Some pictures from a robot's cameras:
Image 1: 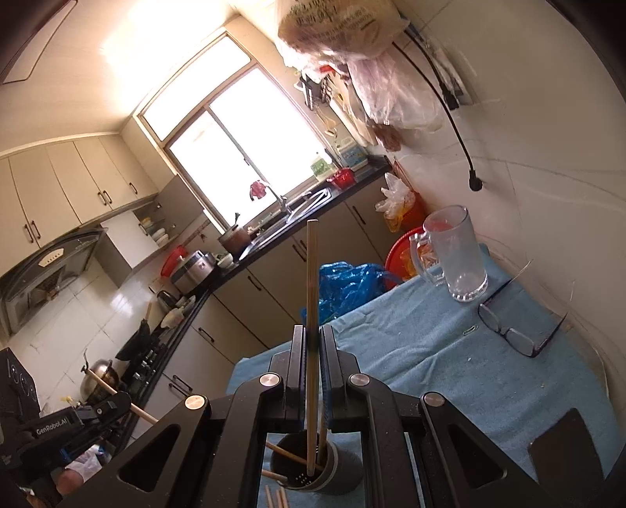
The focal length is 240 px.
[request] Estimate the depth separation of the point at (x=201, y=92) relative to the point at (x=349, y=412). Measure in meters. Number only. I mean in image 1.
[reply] 1.447
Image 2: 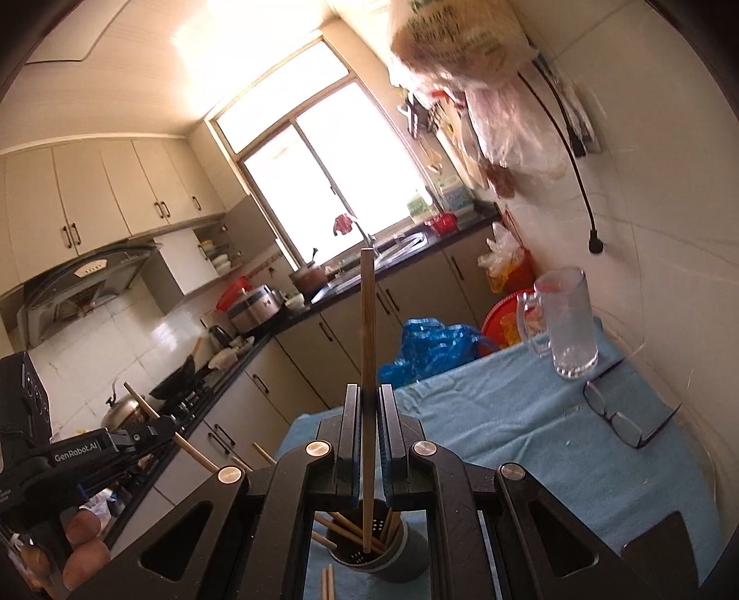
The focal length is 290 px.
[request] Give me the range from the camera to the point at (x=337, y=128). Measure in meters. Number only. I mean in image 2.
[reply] 1.679
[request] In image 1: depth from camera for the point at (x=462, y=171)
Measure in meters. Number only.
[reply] 0.509
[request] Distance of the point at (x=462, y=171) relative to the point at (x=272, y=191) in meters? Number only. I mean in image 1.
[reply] 1.456
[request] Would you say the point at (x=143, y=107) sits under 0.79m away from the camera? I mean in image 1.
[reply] no
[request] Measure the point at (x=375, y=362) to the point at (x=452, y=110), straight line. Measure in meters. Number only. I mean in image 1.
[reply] 0.517
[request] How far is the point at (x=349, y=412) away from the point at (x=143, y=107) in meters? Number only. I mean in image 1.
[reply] 2.681
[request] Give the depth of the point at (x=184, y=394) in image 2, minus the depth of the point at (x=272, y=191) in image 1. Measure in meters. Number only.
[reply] -0.575
